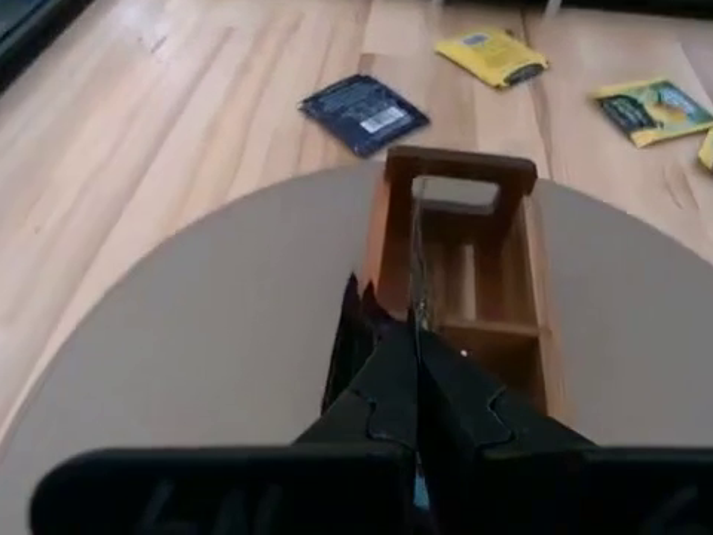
How far from the camera would you say the spot at (651,79) is? Give it in mm. Answer: 380 millimetres
Who is nearer to the camera, the spot at (48,85) or the spot at (710,327)? Answer: the spot at (710,327)
Does the camera see the spot at (355,430) from a shorter distance than the spot at (329,308)? Answer: yes
Given the spot at (700,265) and the spot at (507,165), return the one closer to the camera. Answer: the spot at (507,165)
